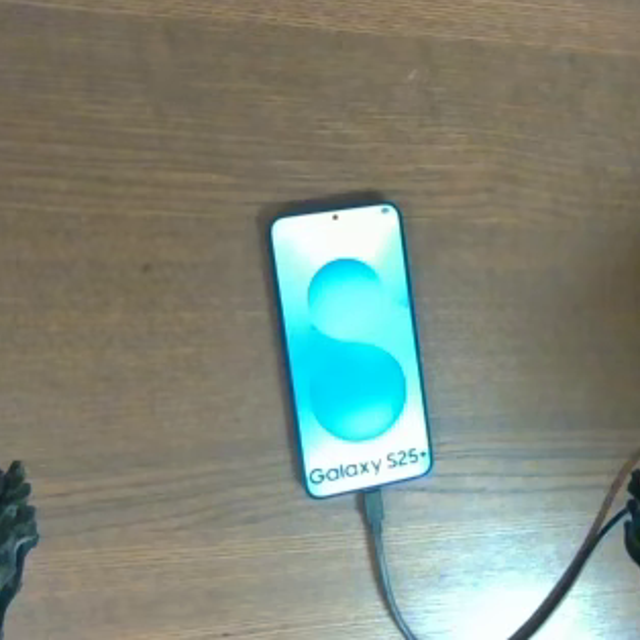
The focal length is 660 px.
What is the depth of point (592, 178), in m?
0.410
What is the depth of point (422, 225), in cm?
38.5
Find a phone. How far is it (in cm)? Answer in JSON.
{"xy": [335, 245], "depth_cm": 36.3}
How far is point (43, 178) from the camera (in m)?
0.337
